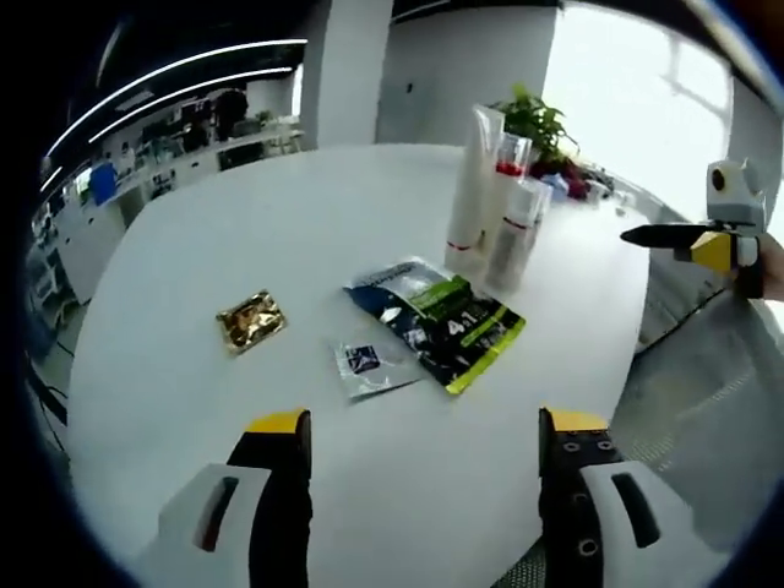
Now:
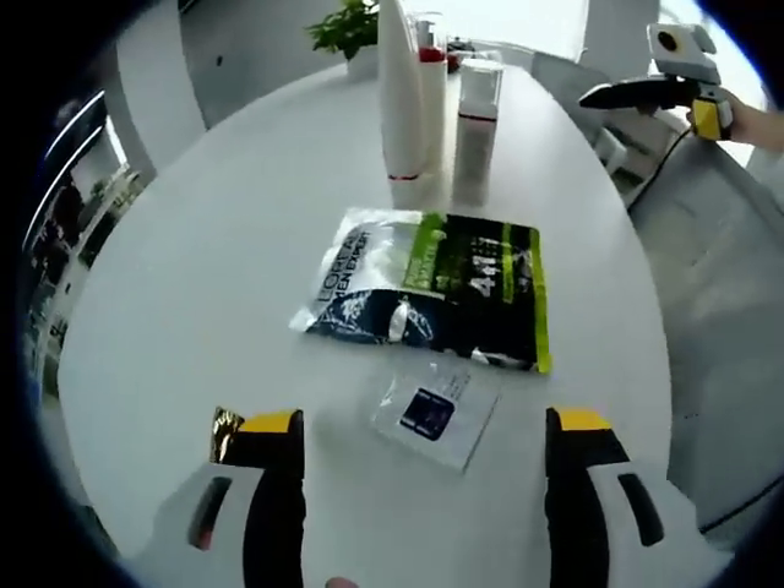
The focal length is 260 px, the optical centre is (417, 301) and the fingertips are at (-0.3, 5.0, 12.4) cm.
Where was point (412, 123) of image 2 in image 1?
[470, 210]
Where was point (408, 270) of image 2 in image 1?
[419, 296]
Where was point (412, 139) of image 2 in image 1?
[467, 221]
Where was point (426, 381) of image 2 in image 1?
[379, 347]
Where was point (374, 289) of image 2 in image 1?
[392, 292]
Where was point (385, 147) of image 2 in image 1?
[450, 220]
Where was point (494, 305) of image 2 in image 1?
[453, 341]
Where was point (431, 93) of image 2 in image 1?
[498, 196]
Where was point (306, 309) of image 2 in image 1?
[352, 281]
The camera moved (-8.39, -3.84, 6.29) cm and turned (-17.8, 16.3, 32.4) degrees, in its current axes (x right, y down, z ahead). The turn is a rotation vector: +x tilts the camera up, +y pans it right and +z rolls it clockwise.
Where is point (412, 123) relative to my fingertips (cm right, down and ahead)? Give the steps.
Same point in image 1: (470, 210)
Lens distortion: large, but it mostly cancels out here
Corrected for the turn = (470, 210) rotated by (17.8, -16.3, -32.4) degrees = (307, 111)
Shift in x = 307 - 412 = -105 px
Pixels from centre = 307 - 417 = -110 px
Depth = (focal length · move right - pixels from centre · move ahead) / shift = (260 · (-8.39) - (-110) · 6.29) / (-105) = (-2181.4 - (-691.9)) / (-105) = -1489.5 / (-105) = 14.2 cm
Right of the camera ≈ -0.4 cm
Down from the camera ≈ -11.8 cm
Offset = (right, down, depth) - fingertips = (-0.4, -11.8, 14.2) - (-0.3, 5.0, 12.4) = (-0.1, -16.8, 1.8) cm
Is that point where the fingertips would close? no
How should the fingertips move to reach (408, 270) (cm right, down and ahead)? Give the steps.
Same point in image 1: (419, 296)
Lens distortion: small
Corrected for the turn = (419, 296) rotated by (17.8, -16.3, -32.4) degrees = (317, 236)
Shift in x = 317 - 408 = -91 px
Pixels from centre = 317 - 417 = -100 px
Depth = (focal length · move right - pixels from centre · move ahead) / shift = (260 · (-8.39) - (-100) · 6.29) / (-91) = (-2181.4 - (-629)) / (-91) = -1552.4 / (-91) = 17.1 cm
Right of the camera = (x - centre x) · depth / focal length = (408 - 417) · 17.1 / 260 = -0.6 cm
Down from the camera = (y - centre y) · depth / focal length = (270 - 301) · 17.1 / 260 = -2.0 cm
Offset = (right, down, depth) - fingertips = (-0.6, -2.0, 17.1) - (-0.3, 5.0, 12.4) = (-0.3, -7.0, 4.7) cm
Is that point where the fingertips would close? no
